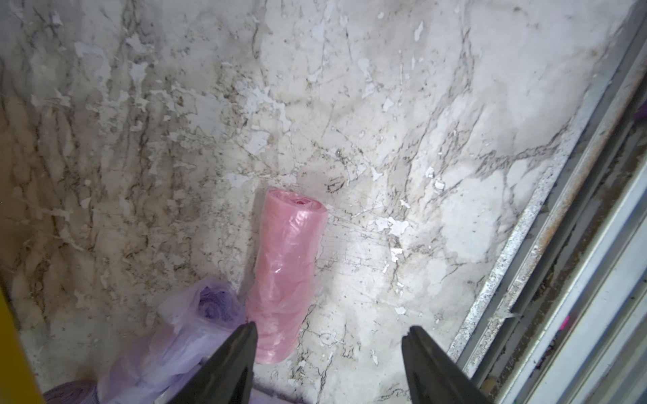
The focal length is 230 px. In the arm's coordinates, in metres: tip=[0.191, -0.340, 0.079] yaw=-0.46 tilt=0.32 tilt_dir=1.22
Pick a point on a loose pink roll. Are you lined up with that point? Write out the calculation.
Loose pink roll: at (286, 273)
Where the gripper would land: (329, 267)
Offset right in the picture ≈ -0.024 m
Offset up in the picture ≈ 0.009 m (as if seen from straight overhead; perspective puts the point's pixel below the landing spot)
Picture right, in the arm's axes = (cos(yaw), sin(yaw)) = (cos(-0.46), sin(-0.46)) = (0.896, -0.444)
Picture up, in the arm's axes = (-sin(yaw), cos(yaw)) = (0.444, 0.896)
Move = offset right * picture right + offset up * picture up = -0.024 * (0.896, -0.444) + 0.009 * (0.444, 0.896) = (-0.018, 0.019) m
Goal = tip + move = (0.191, -0.340) + (-0.018, 0.019) = (0.173, -0.321) m
Length of the move = sqrt((-0.018)^2 + 0.019^2) = 0.026 m
Lined up (within 0.02 m)? 0.026 >= 0.02, so no
